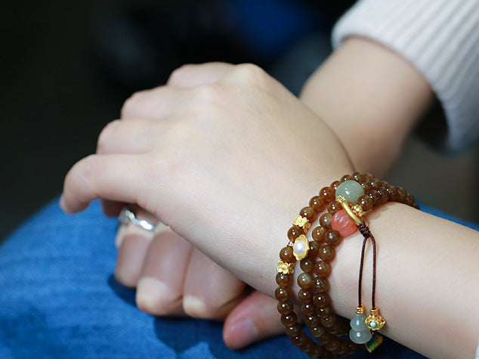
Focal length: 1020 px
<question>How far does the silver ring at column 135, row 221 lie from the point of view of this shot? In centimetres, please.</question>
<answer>About 41.1 centimetres.</answer>
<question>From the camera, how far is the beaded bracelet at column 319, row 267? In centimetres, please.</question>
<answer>Its depth is about 35.7 centimetres.</answer>
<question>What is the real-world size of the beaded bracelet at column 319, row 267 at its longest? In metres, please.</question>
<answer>My estimate is 0.065 metres.</answer>
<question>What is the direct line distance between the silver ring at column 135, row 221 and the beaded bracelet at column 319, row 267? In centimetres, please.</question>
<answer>That's roughly 9.2 centimetres.</answer>
